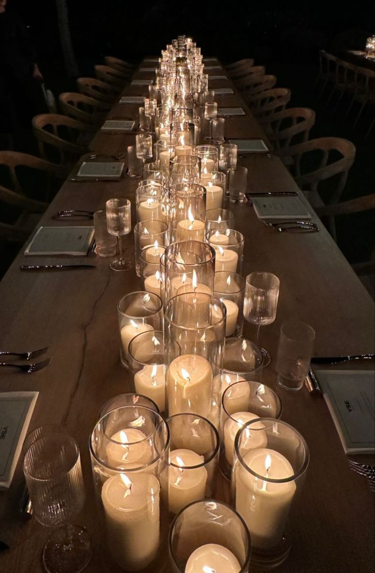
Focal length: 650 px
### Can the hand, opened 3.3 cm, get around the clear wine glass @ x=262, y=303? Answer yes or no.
no

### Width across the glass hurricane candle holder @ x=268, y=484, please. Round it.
Best guess: 10 cm.

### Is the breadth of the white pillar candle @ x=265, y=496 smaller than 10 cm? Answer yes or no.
yes

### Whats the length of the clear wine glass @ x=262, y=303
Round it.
I'd say 18 cm.

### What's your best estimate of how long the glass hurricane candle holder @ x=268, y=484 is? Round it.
Best guess, 22 cm.

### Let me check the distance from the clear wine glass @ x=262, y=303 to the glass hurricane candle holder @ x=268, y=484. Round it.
About 42 cm apart.

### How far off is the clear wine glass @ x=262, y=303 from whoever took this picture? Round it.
The clear wine glass @ x=262, y=303 sits about 124 cm away.

